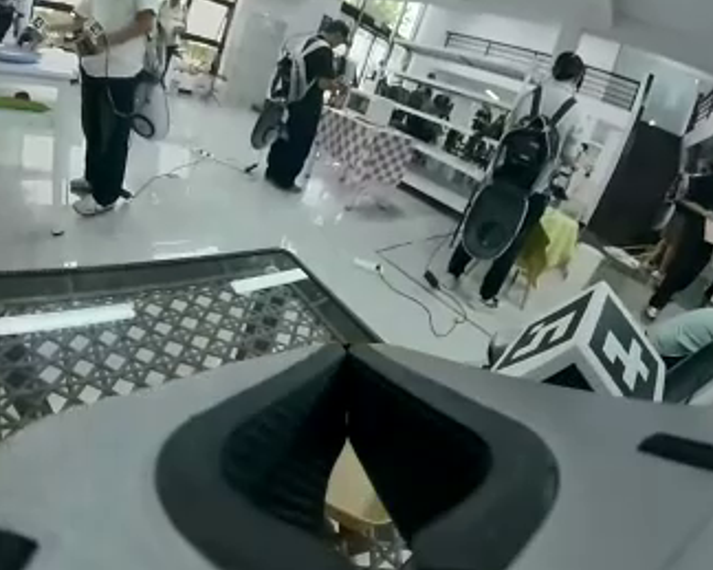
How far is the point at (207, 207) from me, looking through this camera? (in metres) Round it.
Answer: 2.13
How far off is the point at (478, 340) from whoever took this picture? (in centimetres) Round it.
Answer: 196
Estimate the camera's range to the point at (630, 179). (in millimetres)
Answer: 4434
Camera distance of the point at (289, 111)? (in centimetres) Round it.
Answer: 237
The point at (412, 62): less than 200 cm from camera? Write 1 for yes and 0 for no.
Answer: 0
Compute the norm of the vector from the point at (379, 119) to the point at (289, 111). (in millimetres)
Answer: 917
